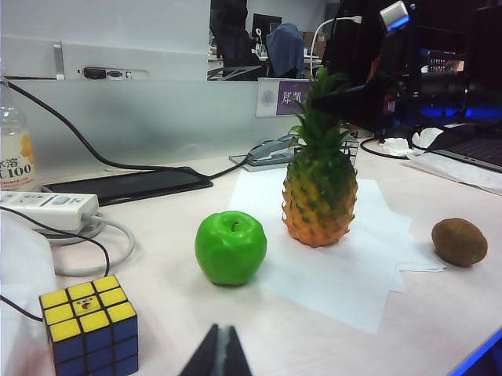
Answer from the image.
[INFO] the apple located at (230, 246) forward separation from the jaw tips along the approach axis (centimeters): 22.3
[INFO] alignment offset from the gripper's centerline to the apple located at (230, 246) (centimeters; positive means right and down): [-2.0, 14.7]
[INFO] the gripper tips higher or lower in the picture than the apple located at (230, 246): lower
